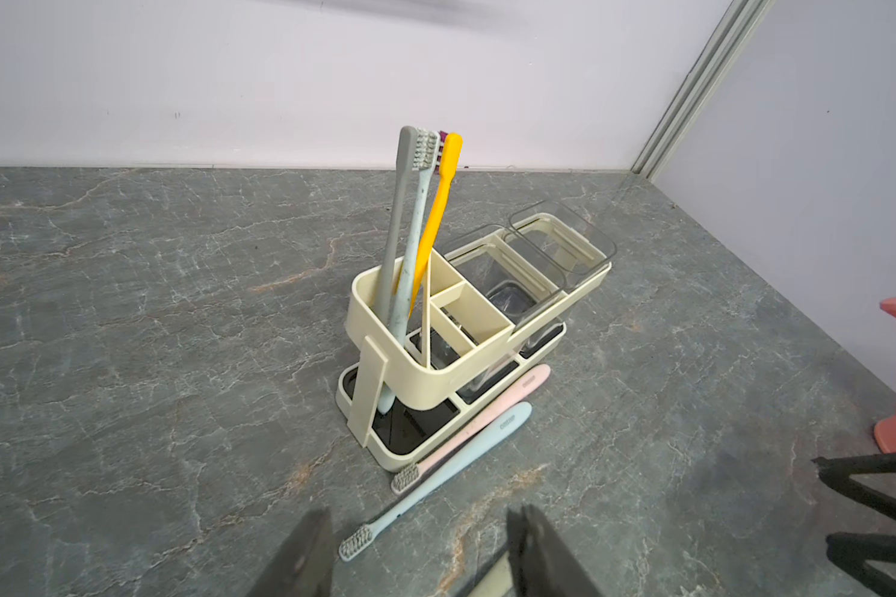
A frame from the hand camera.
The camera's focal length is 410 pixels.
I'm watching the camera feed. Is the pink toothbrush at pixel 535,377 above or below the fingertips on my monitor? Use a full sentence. The pink toothbrush at pixel 535,377 appears above the fingertips in the picture.
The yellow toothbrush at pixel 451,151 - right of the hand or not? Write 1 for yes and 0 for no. 1
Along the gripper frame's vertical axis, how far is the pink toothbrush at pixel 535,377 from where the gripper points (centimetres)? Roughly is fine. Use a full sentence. The gripper's vertical error to the pink toothbrush at pixel 535,377, expressed in its own frame, is 13 cm down.
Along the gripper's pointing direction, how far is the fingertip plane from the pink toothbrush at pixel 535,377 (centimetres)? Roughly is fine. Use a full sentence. The fingertips would come level with the pink toothbrush at pixel 535,377 after a forward move of 23 cm.
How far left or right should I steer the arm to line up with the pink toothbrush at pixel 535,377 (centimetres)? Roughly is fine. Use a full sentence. Measured left/right from the fingertips, the pink toothbrush at pixel 535,377 sits 11 cm to the right.
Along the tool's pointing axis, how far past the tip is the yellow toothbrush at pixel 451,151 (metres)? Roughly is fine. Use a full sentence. In the gripper's forward direction, the gap from the tips to the yellow toothbrush at pixel 451,151 measures 0.19 m.
